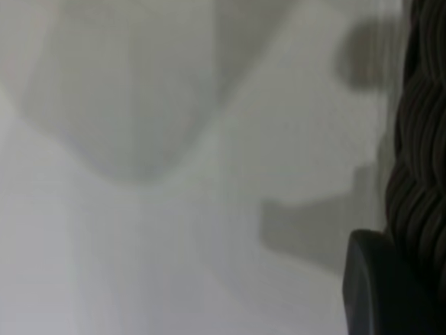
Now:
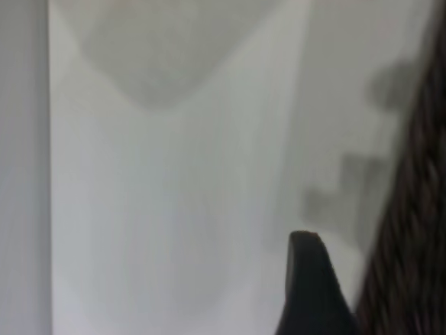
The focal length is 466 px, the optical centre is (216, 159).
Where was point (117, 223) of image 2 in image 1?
[8, 240]
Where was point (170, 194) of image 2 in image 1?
[68, 196]
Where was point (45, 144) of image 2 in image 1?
out of view
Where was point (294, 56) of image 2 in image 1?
out of view
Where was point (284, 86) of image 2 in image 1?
[198, 27]
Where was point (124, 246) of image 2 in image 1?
[20, 270]
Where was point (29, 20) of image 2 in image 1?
out of view
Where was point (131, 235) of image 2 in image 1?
[27, 255]
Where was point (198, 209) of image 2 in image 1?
[106, 214]
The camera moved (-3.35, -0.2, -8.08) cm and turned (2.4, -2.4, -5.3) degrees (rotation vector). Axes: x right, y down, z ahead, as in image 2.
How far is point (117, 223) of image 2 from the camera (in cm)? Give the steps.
Match in image 1: (8, 240)
Lens distortion: small
With the camera's turn undone = (8, 240) rotated by (-2.4, 2.4, 5.3) degrees = (22, 240)
Shift in x = 22 − 117 = -95 px
Pixels from centre = 22 − 216 = -194 px
Depth = (focal length × move right − pixels from centre × move ahead) / shift = (466 × (-3.35) − (-194) × (-8.08)) / (-95) = (-1561.1 − 1567.52) / (-95) = -3128.62 / (-95) = 32.9 cm
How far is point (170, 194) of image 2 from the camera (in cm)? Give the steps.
Match in image 1: (68, 196)
Lens distortion: small
With the camera's turn undone = (68, 196) rotated by (-2.4, 2.4, 5.3) degrees = (85, 202)
Shift in x = 85 − 170 = -85 px
Pixels from centre = 85 − 216 = -131 px
Depth = (focal length × move right − pixels from centre × move ahead) / shift = (466 × (-3.35) − (-131) × (-8.08)) / (-85) = (-1561.1 − 1058.48) / (-85) = -2619.58 / (-85) = 30.8 cm
